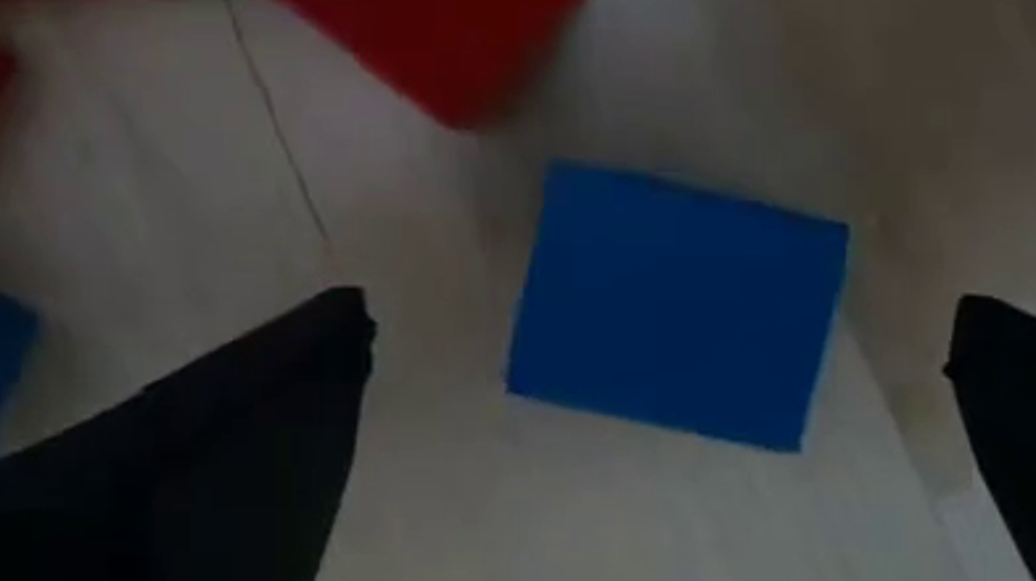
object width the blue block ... 1.5 inches.
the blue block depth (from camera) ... 4.2 inches.
